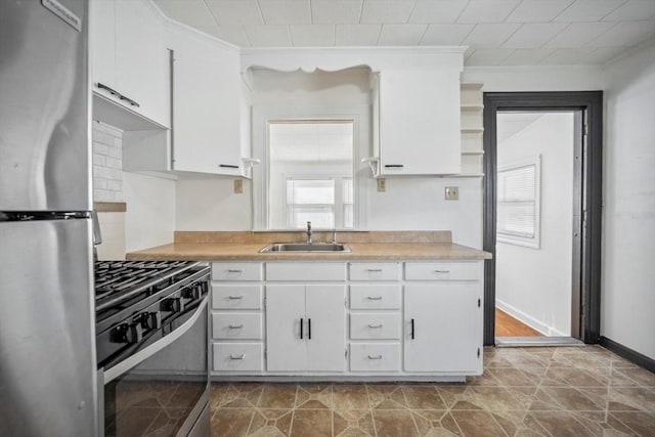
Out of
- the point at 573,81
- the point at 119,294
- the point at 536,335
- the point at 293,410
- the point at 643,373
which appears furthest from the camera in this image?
the point at 536,335

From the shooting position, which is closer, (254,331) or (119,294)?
(119,294)

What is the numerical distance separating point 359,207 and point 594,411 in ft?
6.26

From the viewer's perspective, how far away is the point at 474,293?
1.83m

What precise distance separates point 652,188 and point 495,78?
1.38m

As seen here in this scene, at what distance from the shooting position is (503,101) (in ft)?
7.86

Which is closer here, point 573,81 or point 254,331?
point 254,331

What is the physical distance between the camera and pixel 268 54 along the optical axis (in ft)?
6.87

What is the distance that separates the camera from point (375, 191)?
2.41m

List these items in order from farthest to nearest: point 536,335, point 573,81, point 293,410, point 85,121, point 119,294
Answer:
point 536,335, point 573,81, point 293,410, point 119,294, point 85,121

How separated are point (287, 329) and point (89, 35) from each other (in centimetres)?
165

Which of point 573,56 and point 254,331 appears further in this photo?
point 573,56

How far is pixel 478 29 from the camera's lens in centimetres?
189

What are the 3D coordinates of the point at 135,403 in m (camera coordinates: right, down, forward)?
(-0.56, 0.54, 0.82)

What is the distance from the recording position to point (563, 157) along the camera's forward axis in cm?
278

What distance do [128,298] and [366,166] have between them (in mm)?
1932

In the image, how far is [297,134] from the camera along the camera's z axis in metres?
3.62

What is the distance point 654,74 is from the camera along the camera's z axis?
203 centimetres

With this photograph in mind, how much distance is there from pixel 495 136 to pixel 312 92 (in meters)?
1.58

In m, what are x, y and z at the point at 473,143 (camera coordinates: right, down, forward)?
(1.20, -0.62, 2.34)

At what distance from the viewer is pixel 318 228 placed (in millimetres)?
2406

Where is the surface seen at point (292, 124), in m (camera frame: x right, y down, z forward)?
(-0.31, -0.81, 2.46)

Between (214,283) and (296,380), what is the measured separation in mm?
835
